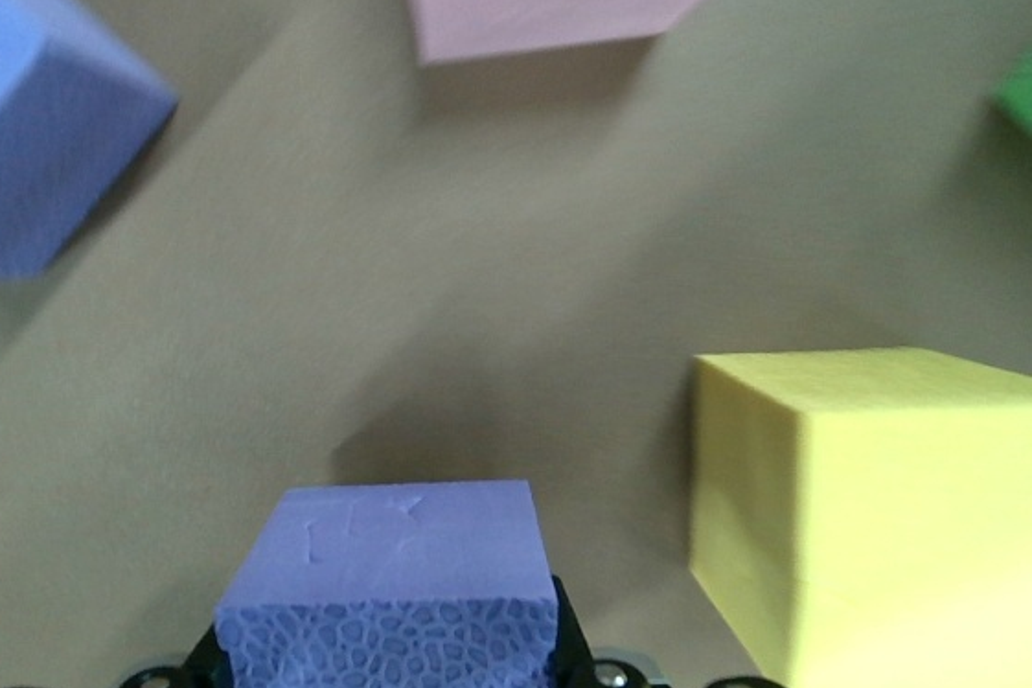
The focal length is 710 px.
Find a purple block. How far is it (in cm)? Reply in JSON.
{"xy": [389, 613], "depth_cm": 12.0}
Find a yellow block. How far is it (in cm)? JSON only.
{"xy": [861, 484], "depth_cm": 13.4}
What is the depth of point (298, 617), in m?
0.121
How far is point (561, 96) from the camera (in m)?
0.179
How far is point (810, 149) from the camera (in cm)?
18.1
